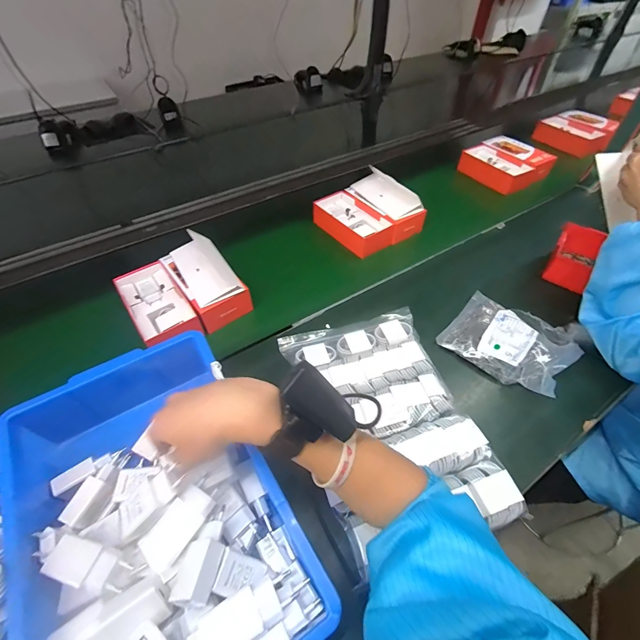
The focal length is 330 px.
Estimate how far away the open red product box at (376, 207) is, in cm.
75.5
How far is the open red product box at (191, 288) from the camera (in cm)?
59.9
